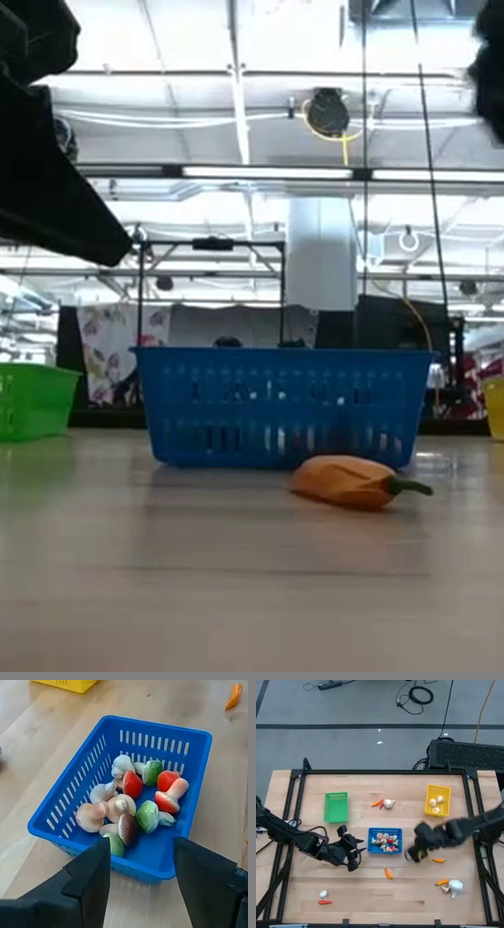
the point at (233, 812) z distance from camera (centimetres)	24.4
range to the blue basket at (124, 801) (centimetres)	22.1
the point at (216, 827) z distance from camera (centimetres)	23.4
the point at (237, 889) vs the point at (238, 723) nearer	point at (237, 889)
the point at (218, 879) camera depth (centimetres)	6.7
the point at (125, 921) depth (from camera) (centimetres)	18.6
